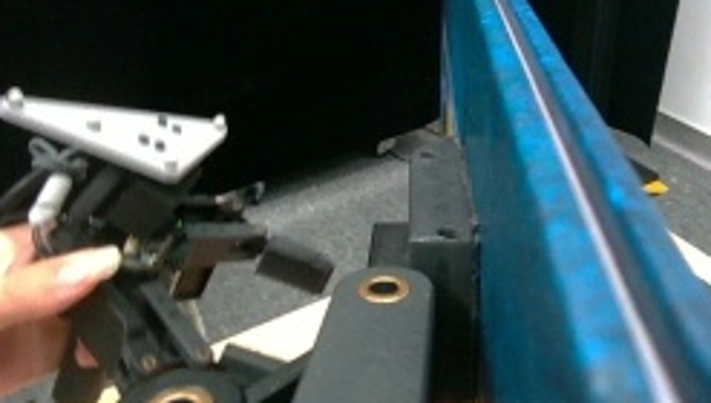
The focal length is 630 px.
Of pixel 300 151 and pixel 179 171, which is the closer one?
pixel 179 171

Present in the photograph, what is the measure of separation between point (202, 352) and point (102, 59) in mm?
1115

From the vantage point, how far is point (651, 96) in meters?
1.466

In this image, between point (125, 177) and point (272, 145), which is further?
point (272, 145)

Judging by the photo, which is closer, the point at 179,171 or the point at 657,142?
the point at 179,171

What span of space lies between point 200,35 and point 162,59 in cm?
8.8

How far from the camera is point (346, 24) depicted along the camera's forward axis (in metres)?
1.455

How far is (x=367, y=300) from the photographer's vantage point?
73 mm

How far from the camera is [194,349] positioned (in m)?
0.270

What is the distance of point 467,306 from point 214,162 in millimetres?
1476

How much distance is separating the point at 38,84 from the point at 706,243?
145.5cm

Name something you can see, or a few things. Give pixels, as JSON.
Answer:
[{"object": "book", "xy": [545, 223]}]

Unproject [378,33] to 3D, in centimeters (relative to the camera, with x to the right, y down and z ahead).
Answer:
(5.9, -41.3, 151.1)

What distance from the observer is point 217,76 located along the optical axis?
4.547 feet

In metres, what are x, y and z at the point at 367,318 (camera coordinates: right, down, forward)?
(0.002, 0.013, 0.070)

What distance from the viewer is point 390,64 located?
158.8 cm

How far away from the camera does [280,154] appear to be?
5.258ft

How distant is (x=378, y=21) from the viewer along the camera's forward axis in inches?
58.72
